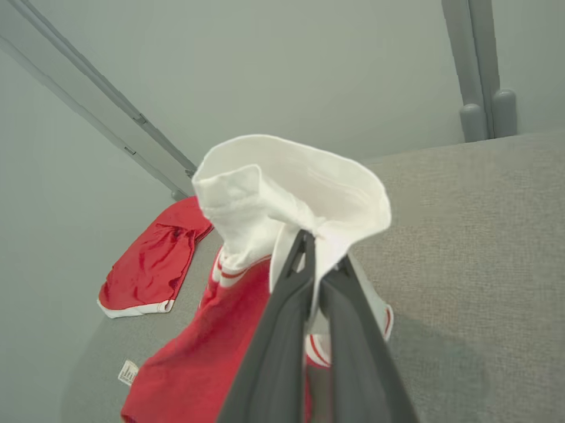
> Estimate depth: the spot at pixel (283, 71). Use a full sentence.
The spot at pixel (283, 71) appears at a camera distance of 60.7 cm.
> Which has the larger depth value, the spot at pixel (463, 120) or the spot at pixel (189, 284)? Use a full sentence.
In terms of distance to the camera, between the spot at pixel (463, 120) and the spot at pixel (189, 284) the larger belongs to the spot at pixel (463, 120).
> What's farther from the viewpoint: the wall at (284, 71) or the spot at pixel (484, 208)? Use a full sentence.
Of the wall at (284, 71) and the spot at pixel (484, 208), the one with the larger depth is the wall at (284, 71).
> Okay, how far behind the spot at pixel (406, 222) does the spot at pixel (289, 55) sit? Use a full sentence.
The extra depth of the spot at pixel (289, 55) over the spot at pixel (406, 222) is 30.2 cm.
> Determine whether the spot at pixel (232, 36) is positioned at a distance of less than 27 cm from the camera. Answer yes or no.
no
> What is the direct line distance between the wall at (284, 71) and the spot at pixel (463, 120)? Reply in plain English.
Straight-line distance, the wall at (284, 71) to the spot at pixel (463, 120): 37.7 cm.
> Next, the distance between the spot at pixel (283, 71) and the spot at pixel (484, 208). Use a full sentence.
Going straight from the spot at pixel (283, 71) to the spot at pixel (484, 208) covers 49.7 cm.
